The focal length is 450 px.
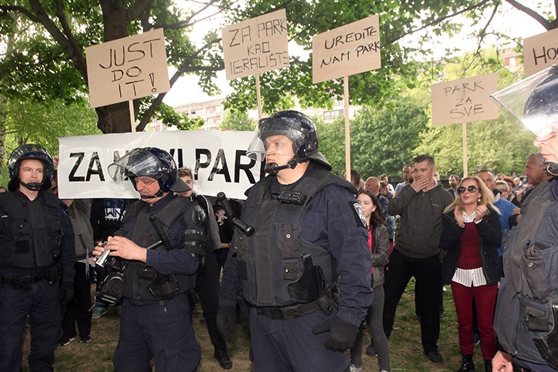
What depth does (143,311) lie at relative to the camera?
10.9ft

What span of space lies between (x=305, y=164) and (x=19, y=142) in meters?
31.2

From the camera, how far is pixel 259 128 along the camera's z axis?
10.3ft

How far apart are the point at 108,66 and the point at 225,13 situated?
5613 mm

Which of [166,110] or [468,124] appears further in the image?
[468,124]

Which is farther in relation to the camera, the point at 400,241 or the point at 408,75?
the point at 408,75

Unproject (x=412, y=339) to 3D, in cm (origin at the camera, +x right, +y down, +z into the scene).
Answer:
(180, 206, 604)

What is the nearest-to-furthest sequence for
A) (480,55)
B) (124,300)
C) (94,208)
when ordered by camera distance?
(124,300), (94,208), (480,55)

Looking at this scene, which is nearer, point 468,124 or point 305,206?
point 305,206

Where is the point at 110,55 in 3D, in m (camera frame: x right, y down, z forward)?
(-2.13, -1.64, 5.69)

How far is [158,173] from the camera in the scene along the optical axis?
11.2 feet

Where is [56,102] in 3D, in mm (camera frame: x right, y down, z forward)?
(-10011, -3733, 20292)

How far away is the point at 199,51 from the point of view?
35.8ft

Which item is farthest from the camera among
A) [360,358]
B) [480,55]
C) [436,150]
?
[436,150]

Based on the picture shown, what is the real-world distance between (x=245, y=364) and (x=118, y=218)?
2.53 m

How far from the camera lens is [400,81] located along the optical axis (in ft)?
37.3

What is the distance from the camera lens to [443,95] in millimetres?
6161

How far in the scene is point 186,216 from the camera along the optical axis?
345 cm

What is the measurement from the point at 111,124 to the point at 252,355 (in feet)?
19.2

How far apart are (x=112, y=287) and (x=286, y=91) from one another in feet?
28.4

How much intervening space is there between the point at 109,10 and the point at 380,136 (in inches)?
1666

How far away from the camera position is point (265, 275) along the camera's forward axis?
2.79 meters

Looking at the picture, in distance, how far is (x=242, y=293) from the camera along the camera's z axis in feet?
9.96
